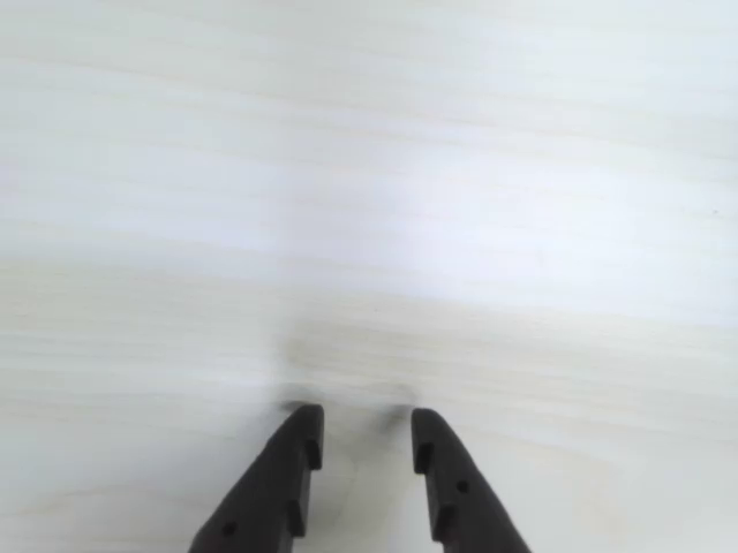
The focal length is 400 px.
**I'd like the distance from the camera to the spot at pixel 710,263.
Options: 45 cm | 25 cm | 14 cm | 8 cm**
14 cm

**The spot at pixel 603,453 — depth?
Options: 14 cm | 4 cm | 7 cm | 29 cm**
14 cm

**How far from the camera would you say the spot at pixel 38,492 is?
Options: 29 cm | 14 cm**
14 cm

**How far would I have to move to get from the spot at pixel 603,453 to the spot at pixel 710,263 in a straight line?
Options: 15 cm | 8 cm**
8 cm

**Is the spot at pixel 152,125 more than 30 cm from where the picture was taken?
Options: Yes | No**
No

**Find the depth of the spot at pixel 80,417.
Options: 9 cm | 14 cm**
14 cm

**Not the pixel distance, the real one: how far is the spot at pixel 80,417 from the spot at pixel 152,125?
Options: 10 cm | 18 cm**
10 cm

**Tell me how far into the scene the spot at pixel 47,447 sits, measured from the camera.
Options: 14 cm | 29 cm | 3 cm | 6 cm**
14 cm

